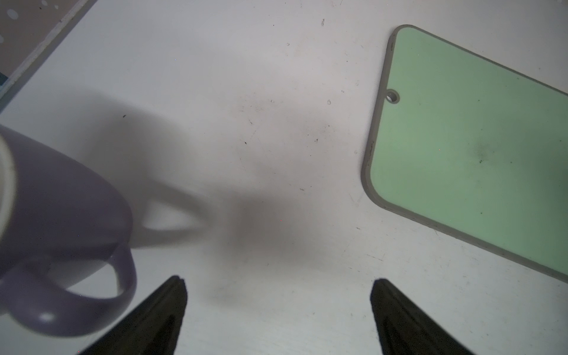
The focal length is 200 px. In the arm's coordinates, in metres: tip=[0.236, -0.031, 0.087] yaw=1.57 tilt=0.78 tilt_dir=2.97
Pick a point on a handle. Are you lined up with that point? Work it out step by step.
Handle: pixel (54, 311)
Where the gripper would land if it went straight down: (267, 266)
Offset right in the image ≈ -0.082 m
Offset up in the image ≈ -0.002 m
Image right, in the arm's axes = (cos(yaw), sin(yaw)) = (cos(1.57), sin(1.57)) = (0.001, 1.000)
Image up, in the arm's axes = (-sin(yaw), cos(yaw)) = (-1.000, 0.001)
Move = offset right × image right + offset up × image up = -0.082 × (0.001, 1.000) + (-0.002) × (-1.000, 0.001) = (0.002, -0.082) m
Goal = tip + move = (0.236, -0.031) + (0.002, -0.082) = (0.238, -0.113) m
Distance to move = √(0.002² + (-0.082)²) = 0.082 m
Lined up (within 0.02 m)? 0.082 ≥ 0.02, so no
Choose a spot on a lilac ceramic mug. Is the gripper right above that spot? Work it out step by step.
Lilac ceramic mug: pixel (66, 216)
Where the gripper would land if it went straight down: (267, 266)
Offset right in the image ≈ -0.101 m
Offset up in the image ≈ 0.030 m
Image right, in the arm's axes = (cos(yaw), sin(yaw)) = (cos(1.57), sin(1.57)) = (0.001, 1.000)
Image up, in the arm's axes = (-sin(yaw), cos(yaw)) = (-1.000, 0.001)
Move = offset right × image right + offset up × image up = -0.101 × (0.001, 1.000) + 0.030 × (-1.000, 0.001) = (-0.030, -0.101) m
Goal = tip + move = (0.236, -0.031) + (-0.030, -0.101) = (0.206, -0.132) m
Distance to move = √((-0.030)² + (-0.101)²) = 0.105 m
Lined up (within 0.02 m)? 0.105 ≥ 0.02, so no
